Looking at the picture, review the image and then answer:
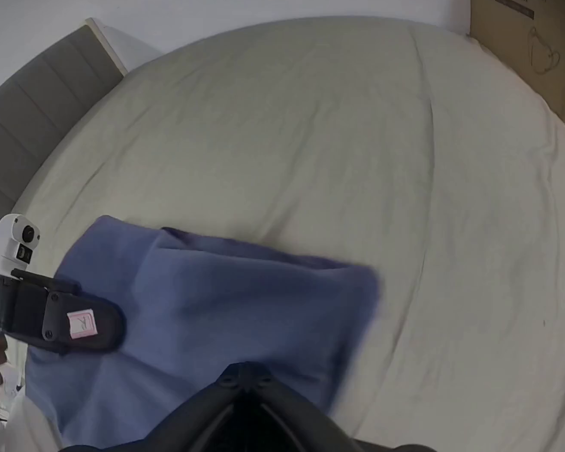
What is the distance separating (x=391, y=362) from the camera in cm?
12.7

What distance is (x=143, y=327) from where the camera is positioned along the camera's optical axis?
14.4 cm

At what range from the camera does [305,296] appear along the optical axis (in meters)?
0.149

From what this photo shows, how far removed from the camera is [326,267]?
0.169 m

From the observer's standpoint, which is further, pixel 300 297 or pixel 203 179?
pixel 203 179

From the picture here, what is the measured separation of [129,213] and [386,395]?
0.977ft

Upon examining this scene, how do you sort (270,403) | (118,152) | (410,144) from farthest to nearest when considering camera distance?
(118,152) > (410,144) > (270,403)

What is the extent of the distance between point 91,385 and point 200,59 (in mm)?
742

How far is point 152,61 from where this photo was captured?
836 millimetres

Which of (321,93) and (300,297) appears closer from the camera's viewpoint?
(300,297)

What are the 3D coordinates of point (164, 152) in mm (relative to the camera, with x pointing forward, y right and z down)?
(299, -156, -106)

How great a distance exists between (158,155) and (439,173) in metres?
0.330

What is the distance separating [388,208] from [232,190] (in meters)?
0.140

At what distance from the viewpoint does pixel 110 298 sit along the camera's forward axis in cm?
16.6

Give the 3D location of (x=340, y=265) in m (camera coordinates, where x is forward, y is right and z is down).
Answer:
(0.168, 0.041, 0.027)

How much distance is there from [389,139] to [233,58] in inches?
17.72

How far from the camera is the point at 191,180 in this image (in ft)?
0.820

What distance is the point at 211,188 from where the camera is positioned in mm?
236

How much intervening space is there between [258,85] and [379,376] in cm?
40.6

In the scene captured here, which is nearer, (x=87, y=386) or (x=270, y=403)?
(x=270, y=403)

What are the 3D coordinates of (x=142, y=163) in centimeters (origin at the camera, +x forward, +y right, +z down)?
(29.8, -19.0, -9.4)

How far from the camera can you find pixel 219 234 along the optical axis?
7.96 inches

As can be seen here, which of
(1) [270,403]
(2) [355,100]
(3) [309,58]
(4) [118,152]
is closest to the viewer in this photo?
(1) [270,403]
